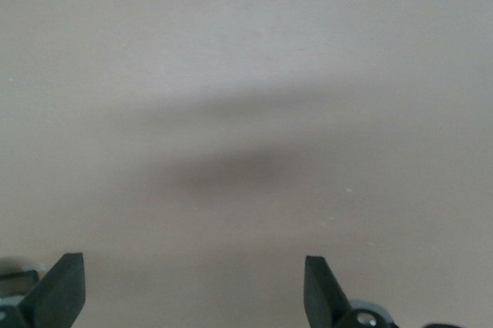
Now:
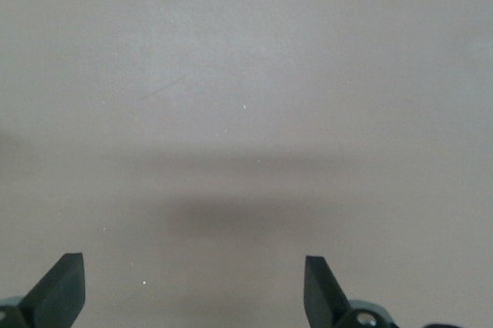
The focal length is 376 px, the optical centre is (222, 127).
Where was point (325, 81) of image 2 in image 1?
[438, 148]
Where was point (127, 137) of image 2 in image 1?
[228, 240]
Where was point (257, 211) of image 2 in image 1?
[379, 295]
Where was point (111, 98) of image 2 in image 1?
[206, 203]
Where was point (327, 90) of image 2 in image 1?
[441, 157]
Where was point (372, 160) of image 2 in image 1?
out of view
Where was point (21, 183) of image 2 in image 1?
[124, 302]
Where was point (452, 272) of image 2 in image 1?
out of view
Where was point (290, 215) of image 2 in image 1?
[415, 294]
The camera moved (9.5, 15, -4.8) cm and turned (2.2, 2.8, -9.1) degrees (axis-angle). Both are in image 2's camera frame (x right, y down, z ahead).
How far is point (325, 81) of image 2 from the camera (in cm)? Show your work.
Match in image 1: (438, 148)
Lens distortion: small
Corrected for the turn = (438, 148) rotated by (-2.2, -2.8, 9.1) degrees = (408, 194)
Parallax in y = 194 - 81 = 113 px
Pixels from centre = 194 - 127 = 67 px
Depth = (focal length · move down - pixels from centre · move ahead) / parallax = (376 · 15 - 67 · (-4.8)) / 113 = (5640 - (-321.6)) / 113 = 5961.6 / 113 = 52.8 cm
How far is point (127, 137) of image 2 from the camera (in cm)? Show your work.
Match in image 1: (228, 240)
Lens distortion: small
Corrected for the turn = (228, 240) rotated by (-2.2, -2.8, 9.1) degrees = (190, 254)
Parallax in y = 254 - 137 = 117 px
Pixels from centre = 254 - 127 = 127 px
Depth = (focal length · move down - pixels from centre · move ahead) / parallax = (376 · 15 - 127 · (-4.8)) / 117 = (5640 - (-609.6)) / 117 = 6249.6 / 117 = 53.4 cm
